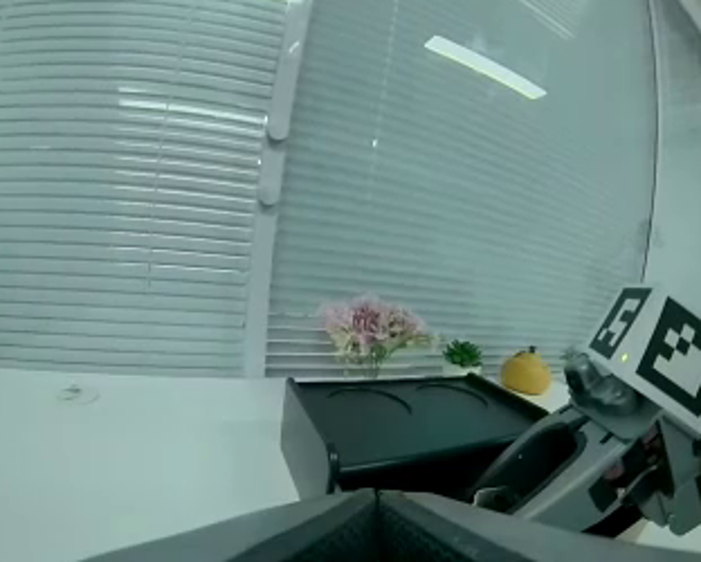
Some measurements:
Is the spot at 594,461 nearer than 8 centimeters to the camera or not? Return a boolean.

False

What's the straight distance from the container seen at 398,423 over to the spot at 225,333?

32.7 centimeters

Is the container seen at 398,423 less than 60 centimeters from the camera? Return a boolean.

True

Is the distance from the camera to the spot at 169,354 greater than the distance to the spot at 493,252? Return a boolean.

False

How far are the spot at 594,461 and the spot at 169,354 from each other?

53.0 centimeters

